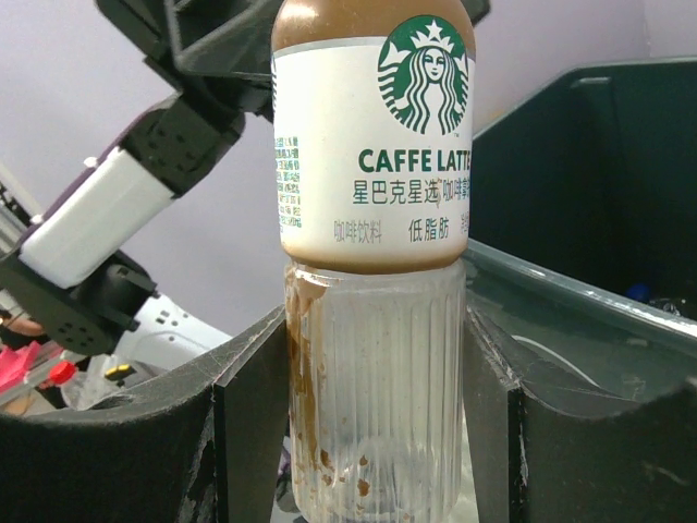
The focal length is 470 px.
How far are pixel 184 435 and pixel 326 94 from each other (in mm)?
72

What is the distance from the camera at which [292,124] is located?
0.361ft

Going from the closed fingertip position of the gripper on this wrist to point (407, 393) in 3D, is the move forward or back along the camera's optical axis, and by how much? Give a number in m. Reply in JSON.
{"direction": "back", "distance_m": 0.035}

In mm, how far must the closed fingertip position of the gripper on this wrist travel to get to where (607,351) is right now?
177

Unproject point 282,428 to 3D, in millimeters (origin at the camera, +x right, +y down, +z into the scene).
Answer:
(-17, 45, 130)

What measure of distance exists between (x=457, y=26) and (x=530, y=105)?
386mm

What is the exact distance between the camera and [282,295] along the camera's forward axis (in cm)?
86.4

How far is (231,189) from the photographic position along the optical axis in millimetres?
762

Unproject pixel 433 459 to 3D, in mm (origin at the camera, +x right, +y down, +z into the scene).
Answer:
(22, 50, 118)

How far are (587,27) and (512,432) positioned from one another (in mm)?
873

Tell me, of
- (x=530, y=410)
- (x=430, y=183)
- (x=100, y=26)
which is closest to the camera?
(x=530, y=410)

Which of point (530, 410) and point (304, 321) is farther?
point (304, 321)

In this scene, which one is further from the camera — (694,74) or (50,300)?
(50,300)

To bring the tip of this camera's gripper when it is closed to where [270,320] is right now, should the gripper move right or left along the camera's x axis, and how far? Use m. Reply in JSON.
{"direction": "left", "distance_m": 0.031}

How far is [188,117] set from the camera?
0.338 m

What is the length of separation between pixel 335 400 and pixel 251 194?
68.7 cm

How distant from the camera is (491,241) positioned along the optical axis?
1.530 feet

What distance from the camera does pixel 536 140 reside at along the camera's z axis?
0.455 m

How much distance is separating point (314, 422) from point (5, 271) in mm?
445

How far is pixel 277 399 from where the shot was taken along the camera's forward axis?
12.4 cm

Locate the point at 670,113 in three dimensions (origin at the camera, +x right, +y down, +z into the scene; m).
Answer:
(0.292, -0.134, 0.397)

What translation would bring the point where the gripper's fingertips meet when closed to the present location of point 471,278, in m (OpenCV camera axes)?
(0.081, -0.005, 0.194)

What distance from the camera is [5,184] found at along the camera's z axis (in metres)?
0.733

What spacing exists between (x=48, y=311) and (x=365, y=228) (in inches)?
18.38

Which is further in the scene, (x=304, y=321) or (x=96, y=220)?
(x=96, y=220)

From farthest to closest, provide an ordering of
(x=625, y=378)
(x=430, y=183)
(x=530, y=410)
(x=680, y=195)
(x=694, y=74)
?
(x=680, y=195) > (x=694, y=74) > (x=625, y=378) > (x=430, y=183) > (x=530, y=410)

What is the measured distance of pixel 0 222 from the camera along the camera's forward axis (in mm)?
671
